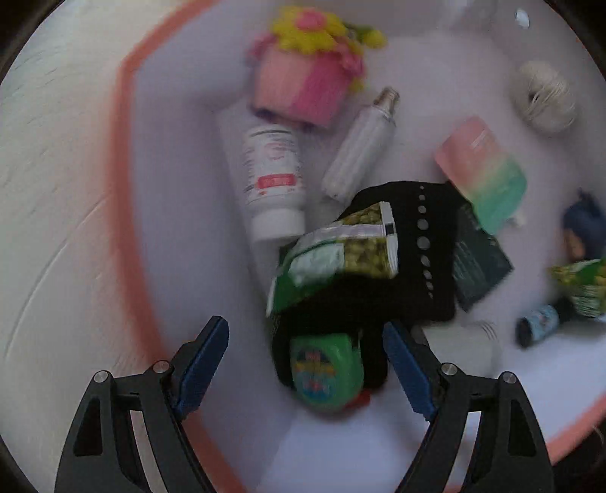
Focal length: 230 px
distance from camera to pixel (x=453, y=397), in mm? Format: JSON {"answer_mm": 51}
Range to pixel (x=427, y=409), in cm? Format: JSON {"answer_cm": 5.6}
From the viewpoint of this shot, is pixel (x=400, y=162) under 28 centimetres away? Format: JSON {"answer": true}
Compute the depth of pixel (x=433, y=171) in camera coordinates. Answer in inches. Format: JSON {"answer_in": 5.8}
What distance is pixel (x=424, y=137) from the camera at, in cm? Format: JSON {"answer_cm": 14.7}
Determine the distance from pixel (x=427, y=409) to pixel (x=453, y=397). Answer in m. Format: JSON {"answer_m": 0.010}
